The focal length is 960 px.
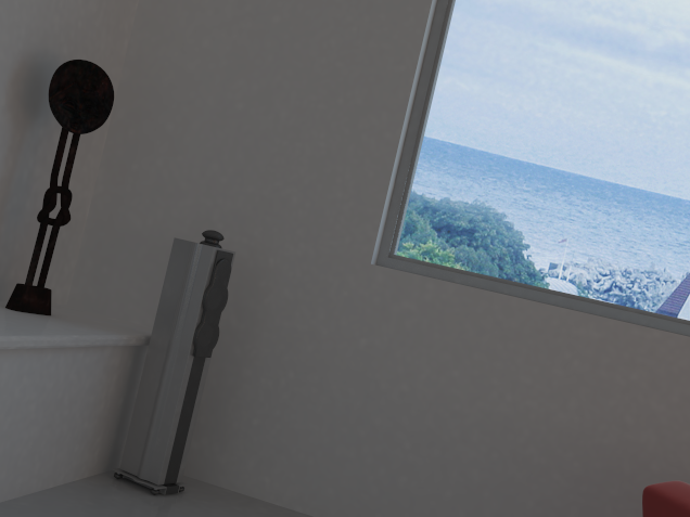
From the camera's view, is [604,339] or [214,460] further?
[214,460]

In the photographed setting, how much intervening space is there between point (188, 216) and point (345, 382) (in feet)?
3.71

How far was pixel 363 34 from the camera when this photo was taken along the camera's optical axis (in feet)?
15.0

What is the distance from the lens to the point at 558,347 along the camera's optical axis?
167 inches

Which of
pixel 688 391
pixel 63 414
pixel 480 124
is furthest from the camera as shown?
pixel 480 124

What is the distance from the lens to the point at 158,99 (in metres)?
4.80

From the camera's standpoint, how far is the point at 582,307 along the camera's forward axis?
4.34m

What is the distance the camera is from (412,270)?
4.53 metres

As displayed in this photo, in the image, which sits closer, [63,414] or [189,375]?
[63,414]

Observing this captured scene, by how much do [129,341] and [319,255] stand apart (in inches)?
38.6

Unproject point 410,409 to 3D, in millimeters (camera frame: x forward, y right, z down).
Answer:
(4386, 295, 683)

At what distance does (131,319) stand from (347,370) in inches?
44.6

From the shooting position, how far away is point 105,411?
4208 millimetres

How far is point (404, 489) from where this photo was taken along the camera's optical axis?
14.3 feet

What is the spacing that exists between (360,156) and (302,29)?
699 millimetres

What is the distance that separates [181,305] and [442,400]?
1.24m

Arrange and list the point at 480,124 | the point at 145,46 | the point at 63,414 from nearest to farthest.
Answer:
the point at 63,414 < the point at 480,124 < the point at 145,46

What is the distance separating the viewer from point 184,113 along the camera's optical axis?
15.6 feet

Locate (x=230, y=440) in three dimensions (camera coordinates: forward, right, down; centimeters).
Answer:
(458, -55, 87)

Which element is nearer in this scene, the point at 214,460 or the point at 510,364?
the point at 510,364

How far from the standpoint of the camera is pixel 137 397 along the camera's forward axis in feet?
14.0

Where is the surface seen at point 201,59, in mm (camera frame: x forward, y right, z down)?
(4766, -718, -997)

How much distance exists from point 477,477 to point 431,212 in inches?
48.2
